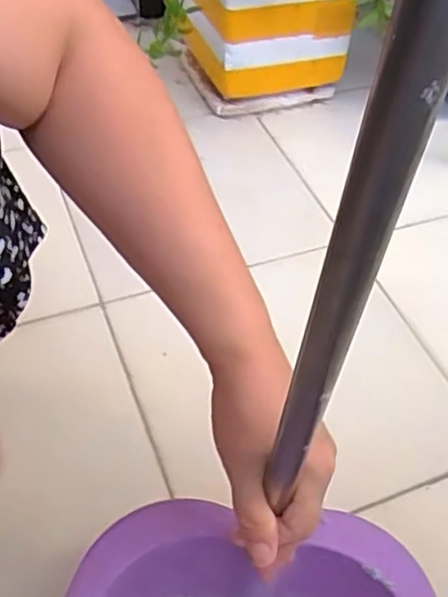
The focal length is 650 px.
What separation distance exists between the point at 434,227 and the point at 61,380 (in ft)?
1.566

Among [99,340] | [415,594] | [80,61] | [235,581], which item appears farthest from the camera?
[99,340]

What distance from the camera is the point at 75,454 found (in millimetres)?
581

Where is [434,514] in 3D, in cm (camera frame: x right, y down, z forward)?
(18.5, 18.9, 56.5)

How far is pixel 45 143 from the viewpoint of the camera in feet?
1.179

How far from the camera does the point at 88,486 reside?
1.840 feet

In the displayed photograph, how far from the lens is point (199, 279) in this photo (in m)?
0.352

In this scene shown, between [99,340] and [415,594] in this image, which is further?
[99,340]

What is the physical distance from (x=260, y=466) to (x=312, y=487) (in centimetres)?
3.1

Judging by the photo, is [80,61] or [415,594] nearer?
[80,61]

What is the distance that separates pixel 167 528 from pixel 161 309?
0.281 meters

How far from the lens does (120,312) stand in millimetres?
705

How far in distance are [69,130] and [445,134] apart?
2.368 feet

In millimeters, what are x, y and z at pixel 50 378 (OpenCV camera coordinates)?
(-168, 78, 633)

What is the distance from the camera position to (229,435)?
1.200ft

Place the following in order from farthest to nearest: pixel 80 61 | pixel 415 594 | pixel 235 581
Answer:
pixel 235 581 → pixel 415 594 → pixel 80 61

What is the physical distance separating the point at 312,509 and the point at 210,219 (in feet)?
0.564

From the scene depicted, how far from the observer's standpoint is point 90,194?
1.186 feet

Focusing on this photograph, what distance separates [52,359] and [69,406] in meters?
0.059

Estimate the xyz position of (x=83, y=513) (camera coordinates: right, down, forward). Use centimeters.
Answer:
(-11.7, 17.9, 54.4)

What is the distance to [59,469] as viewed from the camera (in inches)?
22.45

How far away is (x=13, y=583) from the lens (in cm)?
50.8
